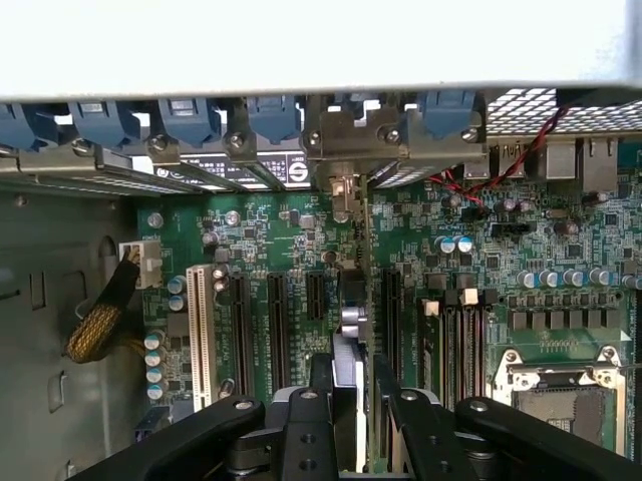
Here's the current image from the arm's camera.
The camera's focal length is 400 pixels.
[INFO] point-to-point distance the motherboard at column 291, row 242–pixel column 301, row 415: 12.7 cm
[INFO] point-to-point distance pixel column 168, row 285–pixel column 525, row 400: 20.7 cm
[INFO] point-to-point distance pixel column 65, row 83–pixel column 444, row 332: 20.3 cm
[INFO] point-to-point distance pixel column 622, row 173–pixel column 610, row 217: 2.5 cm
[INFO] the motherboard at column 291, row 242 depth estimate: 21.4 cm
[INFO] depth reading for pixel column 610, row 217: 21.5 cm
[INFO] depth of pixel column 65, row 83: 6.0 cm
